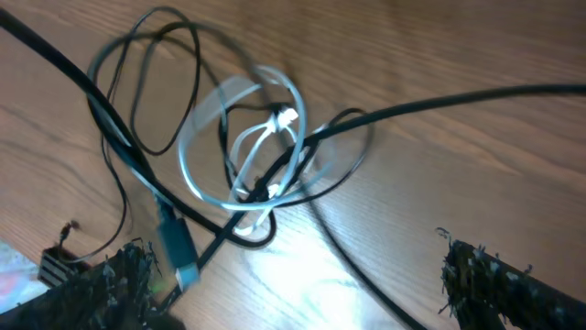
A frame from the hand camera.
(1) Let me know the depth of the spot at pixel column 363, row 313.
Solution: 35.9 cm.
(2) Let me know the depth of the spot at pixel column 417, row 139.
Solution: 32.6 cm.
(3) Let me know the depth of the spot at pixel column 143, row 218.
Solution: 46.6 cm.
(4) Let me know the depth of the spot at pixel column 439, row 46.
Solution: 31.3 cm.
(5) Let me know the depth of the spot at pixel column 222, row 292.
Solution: 42.6 cm.
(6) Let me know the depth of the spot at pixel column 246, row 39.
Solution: 38.7 cm.
